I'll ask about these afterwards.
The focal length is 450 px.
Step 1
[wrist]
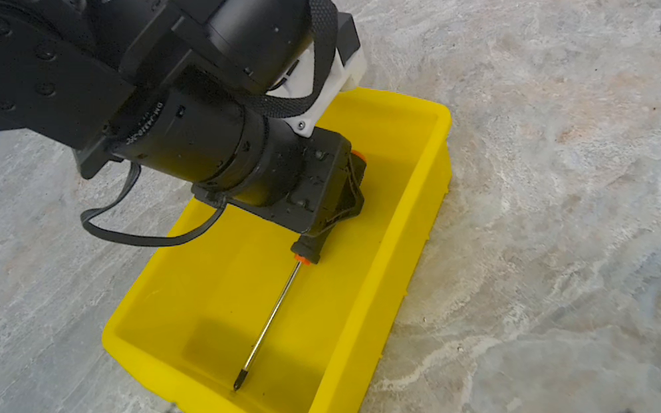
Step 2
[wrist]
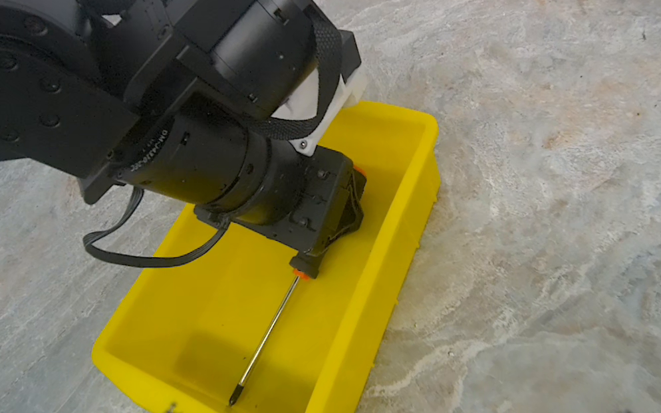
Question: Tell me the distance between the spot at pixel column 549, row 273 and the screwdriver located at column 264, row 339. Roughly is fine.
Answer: 23 cm

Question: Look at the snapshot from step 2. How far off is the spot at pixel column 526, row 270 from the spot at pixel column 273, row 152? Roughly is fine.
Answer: 20 cm

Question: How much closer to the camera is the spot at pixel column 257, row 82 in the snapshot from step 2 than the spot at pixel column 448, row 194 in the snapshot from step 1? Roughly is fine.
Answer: 16 cm

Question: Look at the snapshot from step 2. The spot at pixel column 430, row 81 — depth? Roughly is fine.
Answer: 45 cm

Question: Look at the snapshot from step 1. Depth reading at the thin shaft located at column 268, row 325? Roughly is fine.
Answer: 38 cm

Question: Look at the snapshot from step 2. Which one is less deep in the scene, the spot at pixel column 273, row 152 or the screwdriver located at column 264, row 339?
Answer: the spot at pixel column 273, row 152

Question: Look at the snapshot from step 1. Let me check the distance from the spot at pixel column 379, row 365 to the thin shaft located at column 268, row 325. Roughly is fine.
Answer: 10 cm

